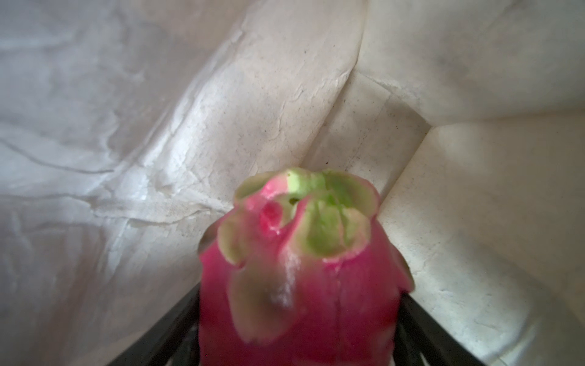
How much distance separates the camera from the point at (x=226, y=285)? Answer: Estimated at 7.0 cm.
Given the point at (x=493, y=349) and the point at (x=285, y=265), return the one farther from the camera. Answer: The point at (x=493, y=349), it's more distant.
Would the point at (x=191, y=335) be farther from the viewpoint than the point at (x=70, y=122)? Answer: Yes.
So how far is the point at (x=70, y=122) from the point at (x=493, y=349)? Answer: Close to 20.9 cm.
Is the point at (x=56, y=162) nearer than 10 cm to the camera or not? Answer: Yes.
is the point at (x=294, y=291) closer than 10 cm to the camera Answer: Yes.
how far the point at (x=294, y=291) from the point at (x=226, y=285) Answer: Somewhere around 2.4 cm.
